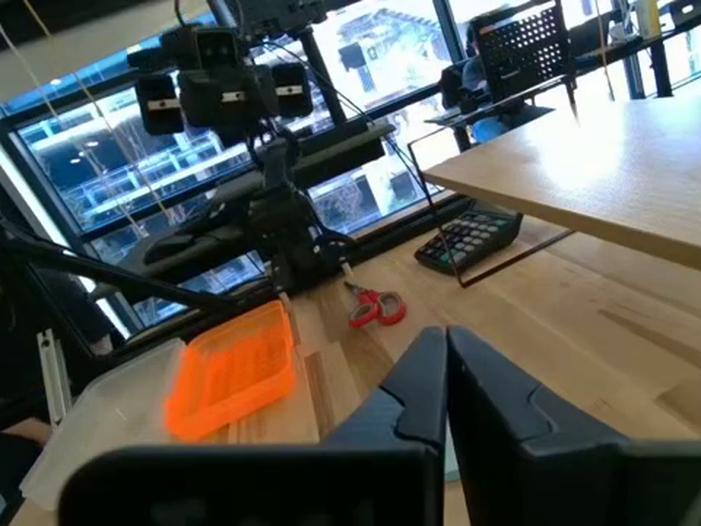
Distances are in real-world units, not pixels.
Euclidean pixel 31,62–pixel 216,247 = 3.10m.
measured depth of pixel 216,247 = 1.12m.
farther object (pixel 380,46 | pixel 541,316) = Pixel 380,46.
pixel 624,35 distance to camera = 2.48m.
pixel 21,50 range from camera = 3.31m.
